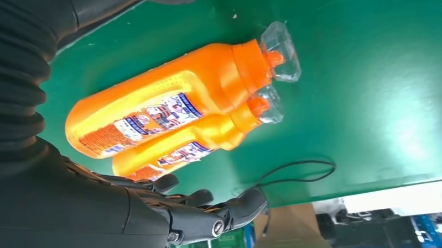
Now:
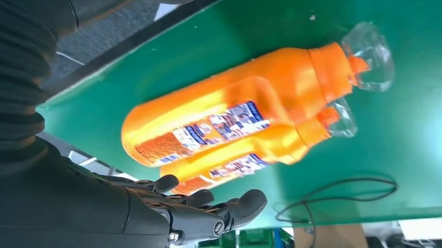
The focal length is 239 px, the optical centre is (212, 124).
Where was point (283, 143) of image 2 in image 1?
[221, 131]
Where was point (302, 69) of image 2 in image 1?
[225, 63]
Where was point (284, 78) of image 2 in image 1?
[209, 71]
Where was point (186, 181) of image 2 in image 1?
[136, 171]
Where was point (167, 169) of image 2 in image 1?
[118, 160]
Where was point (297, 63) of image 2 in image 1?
[221, 58]
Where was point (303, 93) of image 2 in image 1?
[227, 85]
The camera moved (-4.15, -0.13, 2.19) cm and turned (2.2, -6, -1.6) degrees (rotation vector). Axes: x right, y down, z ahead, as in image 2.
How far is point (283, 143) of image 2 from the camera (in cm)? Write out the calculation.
Same point in image 1: (221, 131)
Lens distortion: small
Corrected for the turn = (221, 131) rotated by (-2.2, 6, 1.6) degrees = (246, 141)
Shift in x = 246 - 283 = -37 px
Pixels from centre = 246 - 212 = 34 px
Depth = (focal length × move right - pixels from centre × move ahead) / shift = (239 × (-4.15) - 34 × 2.19) / (-37) = (-991.85 - 74.46) / (-37) = -1066.31 / (-37) = 28.8 cm
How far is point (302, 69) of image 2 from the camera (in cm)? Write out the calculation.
Same point in image 1: (225, 63)
Lens distortion: small
Corrected for the turn = (225, 63) rotated by (-2.2, 6, 1.6) degrees = (252, 73)
Shift in x = 252 - 302 = -50 px
Pixels from centre = 252 - 212 = 40 px
Depth = (focal length × move right - pixels from centre × move ahead) / shift = (239 × (-4.15) - 40 × 2.19) / (-50) = (-991.85 - 87.6) / (-50) = -1079.45 / (-50) = 21.6 cm
